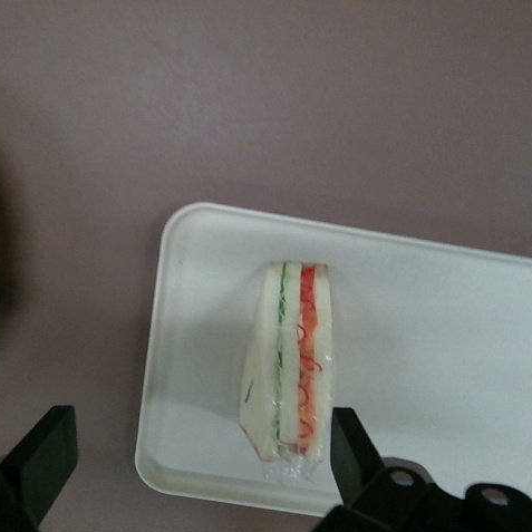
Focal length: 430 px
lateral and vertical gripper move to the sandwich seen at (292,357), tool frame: Right: 2.0 inches, down: 1.2 inches
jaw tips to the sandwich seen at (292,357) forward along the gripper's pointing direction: 5.4 inches
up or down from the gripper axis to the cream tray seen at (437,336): Down
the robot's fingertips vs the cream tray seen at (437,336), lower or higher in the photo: Lower
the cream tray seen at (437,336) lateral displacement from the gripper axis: Right: 7.1 inches
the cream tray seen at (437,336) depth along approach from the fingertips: 7.7 inches
